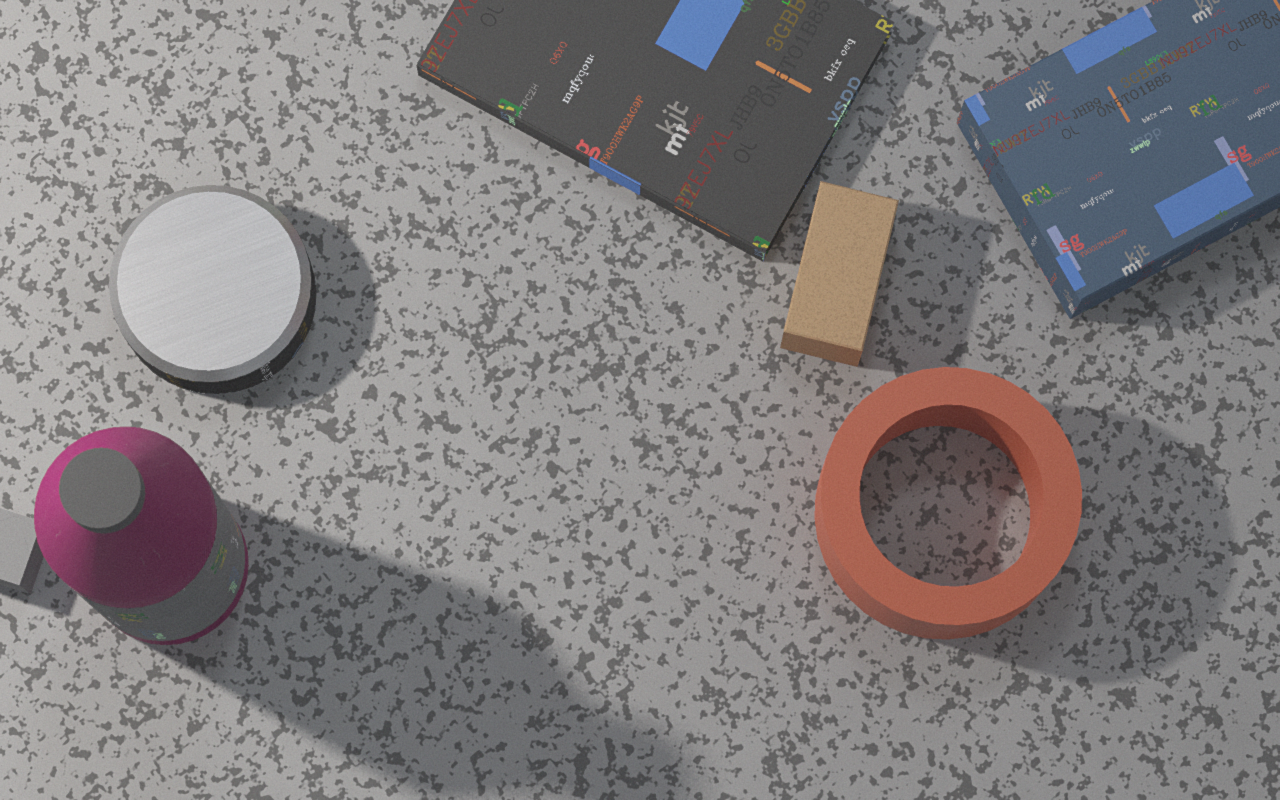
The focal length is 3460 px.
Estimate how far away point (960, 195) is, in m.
1.50
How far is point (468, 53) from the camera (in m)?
1.49
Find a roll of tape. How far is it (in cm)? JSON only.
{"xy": [986, 418], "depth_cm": 144.0}
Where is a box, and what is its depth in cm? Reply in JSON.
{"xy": [839, 274], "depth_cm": 145.4}
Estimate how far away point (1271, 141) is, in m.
1.46
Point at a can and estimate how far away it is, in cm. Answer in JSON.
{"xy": [213, 289], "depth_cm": 145.0}
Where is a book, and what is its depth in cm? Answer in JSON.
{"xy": [671, 93], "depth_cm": 148.7}
